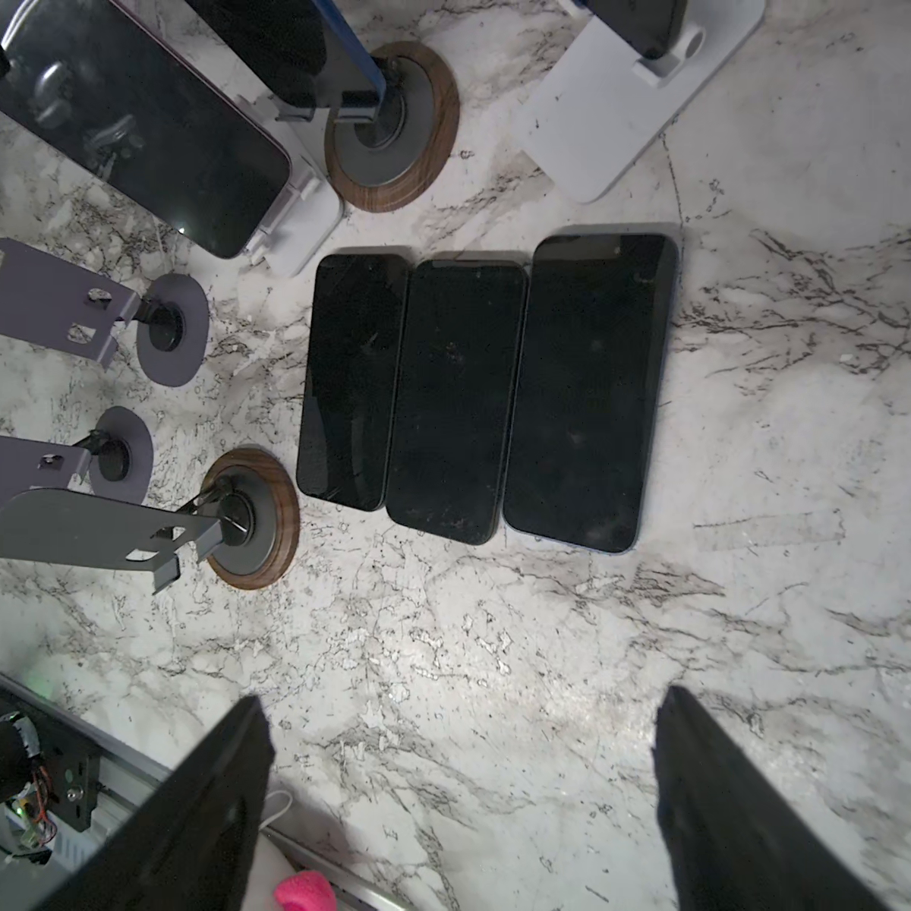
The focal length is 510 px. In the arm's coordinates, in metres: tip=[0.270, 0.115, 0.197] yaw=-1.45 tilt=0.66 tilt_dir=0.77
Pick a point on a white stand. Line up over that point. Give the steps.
White stand: at (604, 102)
Where the gripper would land: (593, 557)
Gap right in the image: about 0.012 m
Gap up in the image: about 0.214 m
Image right, in the arm's axes = (cos(yaw), sin(yaw)) = (cos(-1.45), sin(-1.45)) = (0.121, -0.993)
Image up, in the arm's axes = (-sin(yaw), cos(yaw)) = (0.993, 0.121)
Move = gap right * image right + gap up * image up = 0.012 * (0.121, -0.993) + 0.214 * (0.993, 0.121) = (0.214, 0.014) m
New position = tip + move = (0.270, 0.115) + (0.214, 0.014) = (0.484, 0.129) m
Length of the move = sqrt(0.214^2 + 0.014^2) = 0.214 m
Lined up before the move (within 0.02 m)? 0.214 >= 0.02, so no
